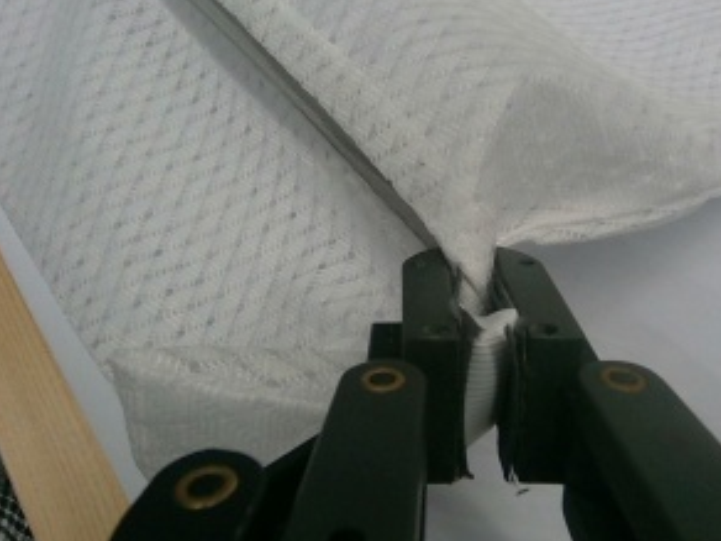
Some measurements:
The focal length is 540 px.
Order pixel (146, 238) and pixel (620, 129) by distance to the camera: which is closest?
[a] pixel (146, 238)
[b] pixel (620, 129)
b
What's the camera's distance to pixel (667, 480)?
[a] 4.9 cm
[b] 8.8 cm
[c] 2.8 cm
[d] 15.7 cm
a
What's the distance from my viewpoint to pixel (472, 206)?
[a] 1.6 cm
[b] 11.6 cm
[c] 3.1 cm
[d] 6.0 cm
b
